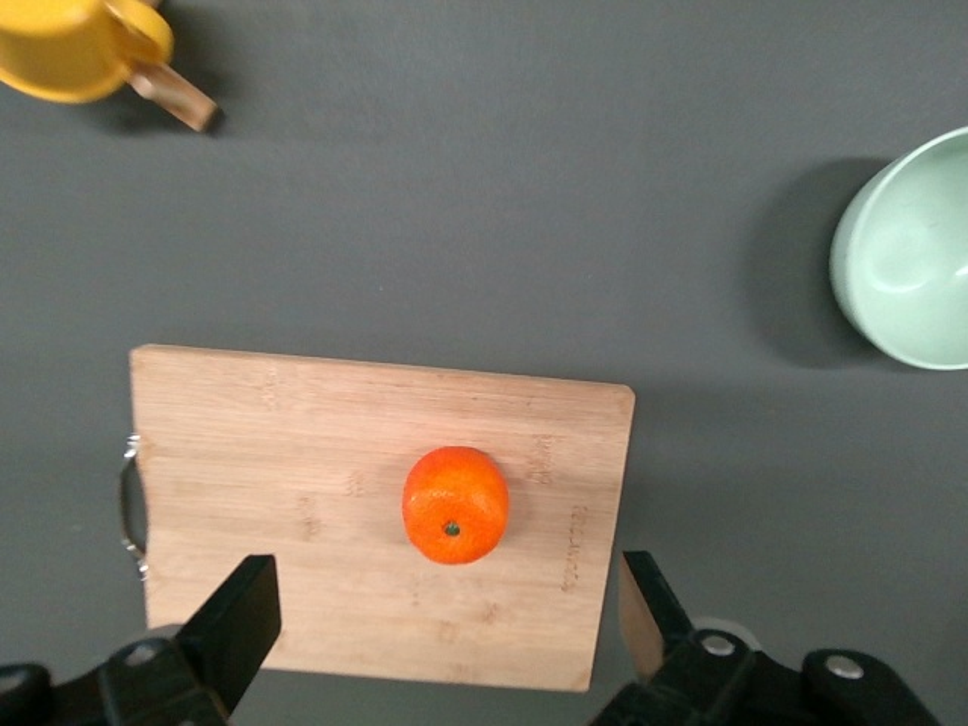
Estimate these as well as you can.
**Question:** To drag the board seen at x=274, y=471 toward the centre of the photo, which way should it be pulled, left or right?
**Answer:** right

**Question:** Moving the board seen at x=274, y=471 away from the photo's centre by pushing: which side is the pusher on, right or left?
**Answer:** right

